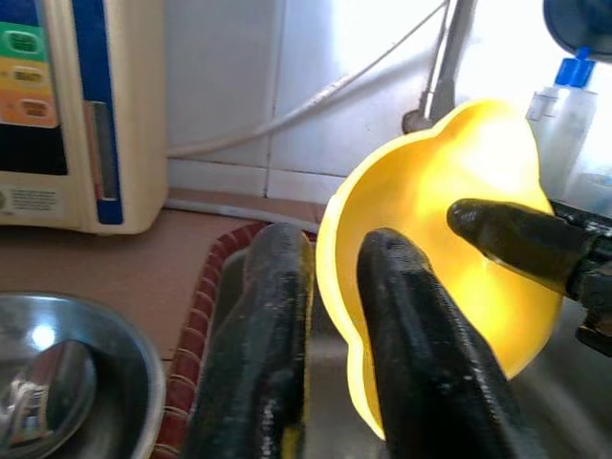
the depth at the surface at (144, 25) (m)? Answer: ~0.270 metres
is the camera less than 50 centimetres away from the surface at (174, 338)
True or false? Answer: True
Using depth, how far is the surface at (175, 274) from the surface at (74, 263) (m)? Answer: ~0.075 metres
